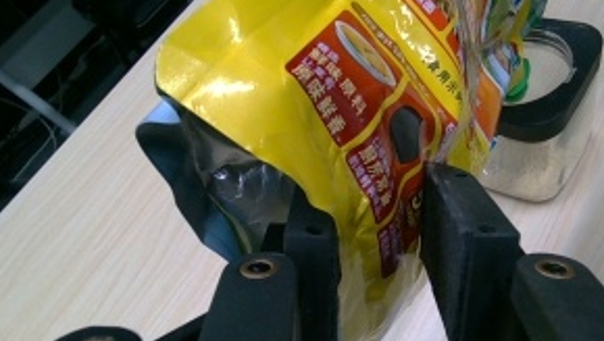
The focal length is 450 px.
**Question:** Work out how far the jar at x=538, y=109 is from the camera's viewpoint.
[1] 127 mm [2] 212 mm
**Answer:** 2

**Question:** I want to know how far the spot at x=134, y=306 is from the camera.
[1] 190 mm [2] 369 mm
**Answer:** 2

**Question:** Please tell me the depth of the spot at x=421, y=213 as seen from the camera.
[1] 209 mm [2] 106 mm
**Answer:** 2

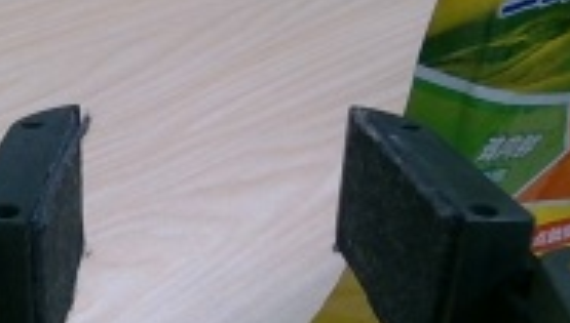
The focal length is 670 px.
**Question:** Work out how far the spot at x=241, y=176 is from the camera's viewpoint.
[1] 589 mm [2] 296 mm
**Answer:** 2

**Question:** I want to know how far the spot at x=93, y=318 is from the camera.
[1] 414 mm [2] 229 mm [3] 1348 mm [4] 747 mm
**Answer:** 2

**Question:** Please tell me the depth of the spot at x=503, y=158 as seen from the camera.
[1] 130 mm [2] 69 mm
**Answer:** 1

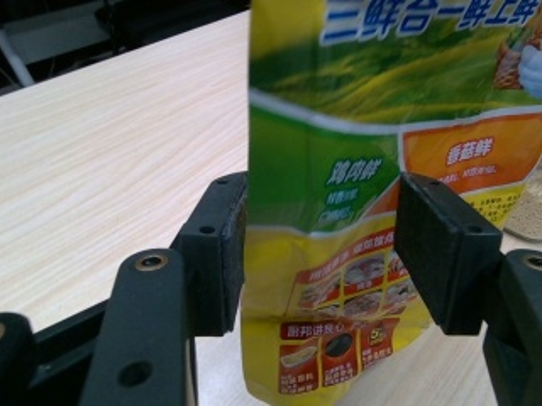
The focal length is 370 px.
**Question:** Work out how far the spot at x=439, y=229 is from the camera's viewpoint.
[1] 35 mm [2] 77 mm
**Answer:** 2

**Question:** I want to know how far the spot at x=70, y=120 is from the camera.
[1] 229 mm [2] 384 mm
**Answer:** 2

**Question:** Please tell me the depth of the spot at x=334, y=241 as seen from the camera.
[1] 226 mm [2] 106 mm [3] 50 mm
**Answer:** 2

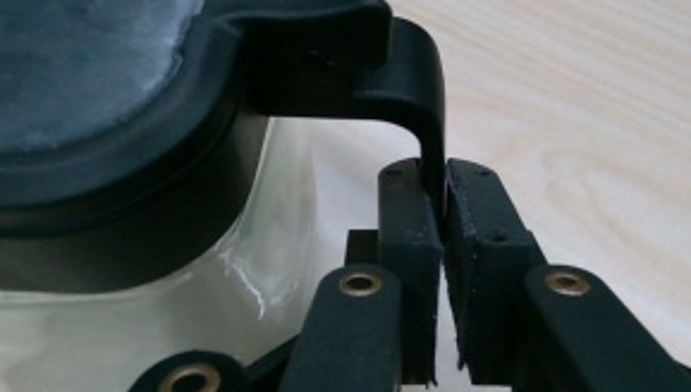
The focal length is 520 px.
**Question:** Work out how far the spot at x=350, y=314 is from the camera's viewpoint.
[1] 35 mm [2] 66 mm [3] 19 mm [4] 10 mm
**Answer:** 2

**Question:** I want to know how far the spot at x=173, y=381 is from the camera.
[1] 60 mm [2] 32 mm
**Answer:** 1

**Question:** Please tell me the depth of the spot at x=661, y=204 as seen from the camera.
[1] 166 mm [2] 107 mm
**Answer:** 1

